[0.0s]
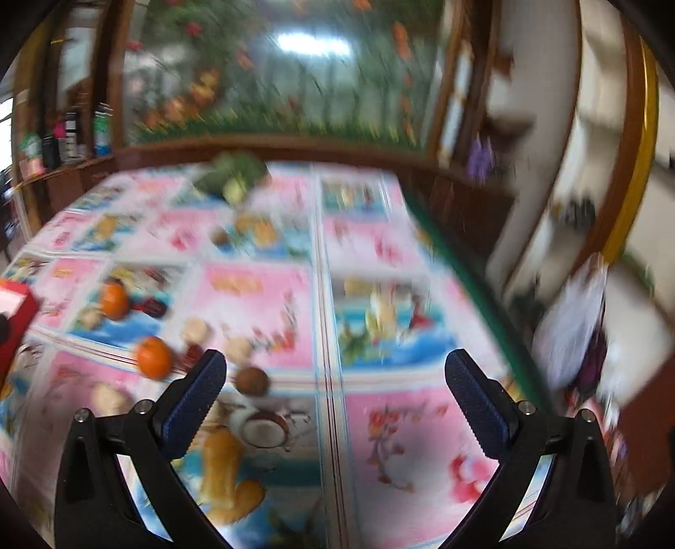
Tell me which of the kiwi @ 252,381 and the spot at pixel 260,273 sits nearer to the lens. the kiwi @ 252,381
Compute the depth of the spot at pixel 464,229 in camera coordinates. around 1.289 meters
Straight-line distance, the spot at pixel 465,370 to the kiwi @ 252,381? around 0.127 meters
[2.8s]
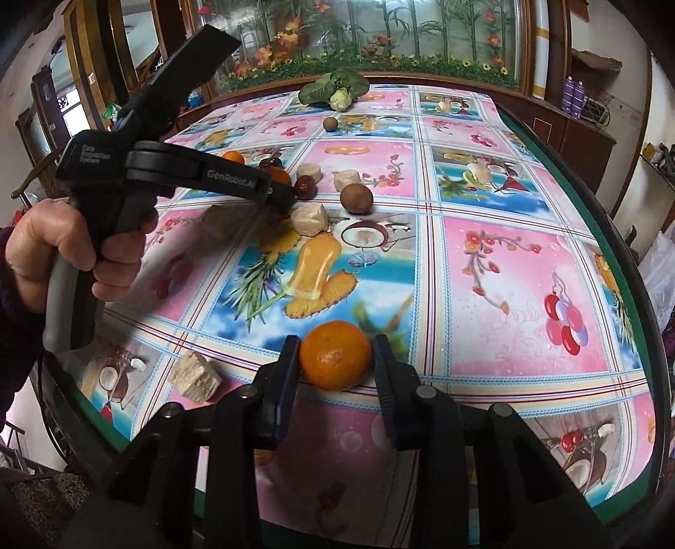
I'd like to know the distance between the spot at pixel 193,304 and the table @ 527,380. around 0.204 meters
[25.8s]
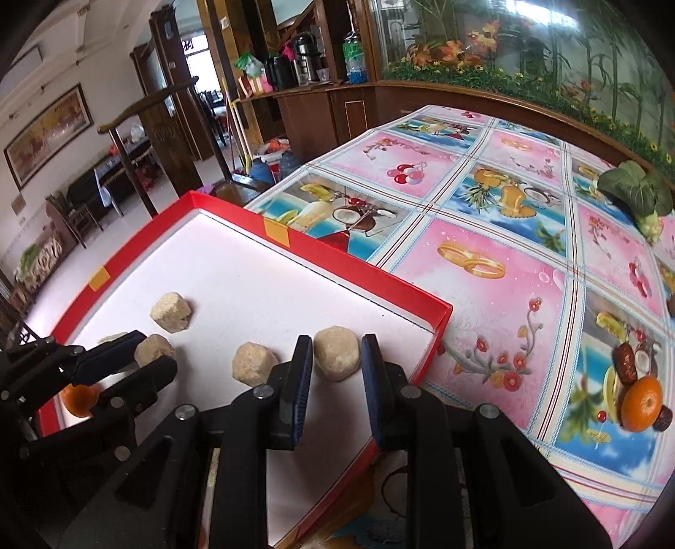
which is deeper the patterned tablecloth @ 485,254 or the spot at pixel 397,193 the spot at pixel 397,193
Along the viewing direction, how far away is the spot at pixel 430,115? around 0.383 meters
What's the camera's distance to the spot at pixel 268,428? around 0.067 meters
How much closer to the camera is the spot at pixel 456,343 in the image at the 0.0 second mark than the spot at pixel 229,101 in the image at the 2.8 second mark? 0.903 meters
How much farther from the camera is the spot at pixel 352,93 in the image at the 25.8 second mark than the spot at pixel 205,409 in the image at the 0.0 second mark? 0.968 meters
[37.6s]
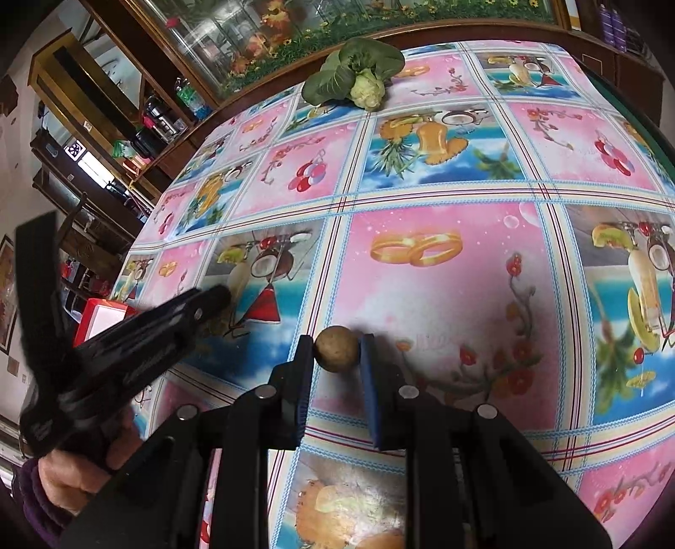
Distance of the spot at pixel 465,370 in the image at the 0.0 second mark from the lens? around 0.087 meters
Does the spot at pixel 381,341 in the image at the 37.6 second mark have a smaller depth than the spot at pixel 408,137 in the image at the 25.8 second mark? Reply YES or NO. YES
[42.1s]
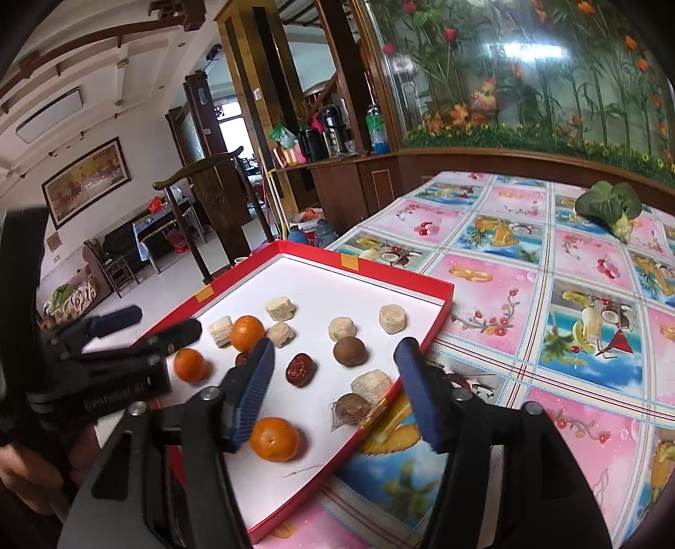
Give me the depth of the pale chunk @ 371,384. around 0.155 meters
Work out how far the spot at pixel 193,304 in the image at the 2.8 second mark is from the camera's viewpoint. around 0.155 meters
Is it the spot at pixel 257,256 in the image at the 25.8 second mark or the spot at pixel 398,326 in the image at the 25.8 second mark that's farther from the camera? the spot at pixel 257,256 in the image at the 25.8 second mark
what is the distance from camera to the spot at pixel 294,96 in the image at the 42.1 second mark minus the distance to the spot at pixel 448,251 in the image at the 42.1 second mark around 1.432 meters
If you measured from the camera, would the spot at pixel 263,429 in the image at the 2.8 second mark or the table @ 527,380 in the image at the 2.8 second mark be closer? the spot at pixel 263,429 in the image at the 2.8 second mark
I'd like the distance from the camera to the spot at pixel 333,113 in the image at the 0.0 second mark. around 1.104 meters
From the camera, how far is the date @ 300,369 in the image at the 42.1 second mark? around 0.185 meters
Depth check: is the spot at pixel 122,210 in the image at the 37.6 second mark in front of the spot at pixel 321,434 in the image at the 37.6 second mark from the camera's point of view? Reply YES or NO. NO
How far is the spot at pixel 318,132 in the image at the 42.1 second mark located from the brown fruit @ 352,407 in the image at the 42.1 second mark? around 1.718 meters
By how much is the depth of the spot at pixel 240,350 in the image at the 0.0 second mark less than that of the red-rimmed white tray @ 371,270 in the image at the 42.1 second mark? 0.089 meters
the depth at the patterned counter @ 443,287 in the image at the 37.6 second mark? around 0.121 meters
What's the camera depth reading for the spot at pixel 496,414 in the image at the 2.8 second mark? around 0.060 meters
